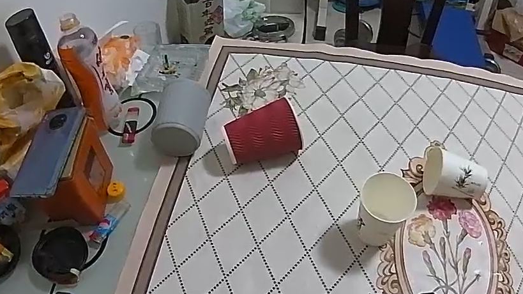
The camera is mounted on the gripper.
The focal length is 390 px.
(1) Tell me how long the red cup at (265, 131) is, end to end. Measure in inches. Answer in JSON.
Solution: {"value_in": 4.4}
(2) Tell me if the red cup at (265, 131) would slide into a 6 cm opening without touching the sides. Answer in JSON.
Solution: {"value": false}
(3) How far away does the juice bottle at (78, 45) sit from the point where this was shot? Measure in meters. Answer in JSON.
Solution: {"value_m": 0.557}
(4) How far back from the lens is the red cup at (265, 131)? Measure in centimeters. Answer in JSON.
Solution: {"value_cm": 57.9}
